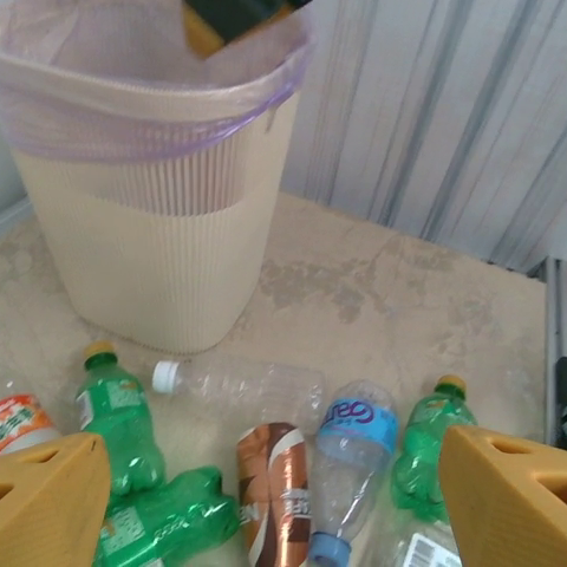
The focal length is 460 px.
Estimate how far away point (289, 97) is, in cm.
37.9
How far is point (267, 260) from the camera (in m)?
0.635
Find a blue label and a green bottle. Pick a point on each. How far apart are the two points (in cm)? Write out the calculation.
Blue label: pixel (350, 416), depth ~ 41.9 cm
Green bottle: pixel (111, 401), depth ~ 39.4 cm
Offset in the image plane ~ 21.0 cm
Depth offset = 41.9 - 39.4 = 2.5 cm
Straight-line distance = sqrt(offset in the image plane**2 + depth offset**2) = sqrt(21.0**2 + 2.5**2) = 21.1 cm
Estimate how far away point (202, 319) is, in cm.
47.7
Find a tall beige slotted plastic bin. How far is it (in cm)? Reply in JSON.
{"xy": [148, 147], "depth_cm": 31.8}
